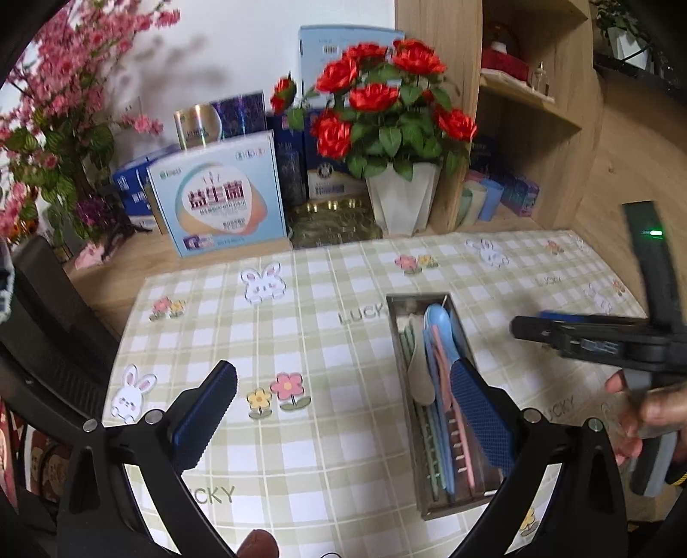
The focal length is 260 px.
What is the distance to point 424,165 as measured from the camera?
429 mm

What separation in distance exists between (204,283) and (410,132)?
43.0cm

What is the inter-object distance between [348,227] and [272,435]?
18.85 inches

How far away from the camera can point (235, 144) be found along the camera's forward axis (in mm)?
422

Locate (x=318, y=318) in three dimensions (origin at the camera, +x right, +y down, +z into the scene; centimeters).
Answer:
(-3.5, 4.9, 38.8)

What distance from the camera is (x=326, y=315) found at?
15.39 inches

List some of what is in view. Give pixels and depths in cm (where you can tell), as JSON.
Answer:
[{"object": "long steel tray", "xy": [420, 459]}, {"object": "pink utensil", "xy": [442, 356], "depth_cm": 30.9}, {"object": "gold tray", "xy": [335, 219], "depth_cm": 64.4}, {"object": "cream spoon", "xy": [419, 378], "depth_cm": 29.6}, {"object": "light blue box", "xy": [223, 202], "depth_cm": 49.3}, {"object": "blue spoon", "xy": [438, 320], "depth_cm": 34.3}]

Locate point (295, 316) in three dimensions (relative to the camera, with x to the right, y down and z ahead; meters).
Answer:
(-0.070, 0.046, 0.391)

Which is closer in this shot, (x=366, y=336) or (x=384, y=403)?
(x=384, y=403)

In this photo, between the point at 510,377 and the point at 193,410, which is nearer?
the point at 193,410

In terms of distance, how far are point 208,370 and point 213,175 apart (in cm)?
36.6

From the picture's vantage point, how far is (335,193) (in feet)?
2.383

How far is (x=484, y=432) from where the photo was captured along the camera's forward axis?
74mm

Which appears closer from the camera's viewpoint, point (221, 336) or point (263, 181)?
point (221, 336)

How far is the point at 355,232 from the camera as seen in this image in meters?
0.600

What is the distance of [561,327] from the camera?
0.132 meters

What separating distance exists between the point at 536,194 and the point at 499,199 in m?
0.198

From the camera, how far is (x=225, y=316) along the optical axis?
1.273 feet
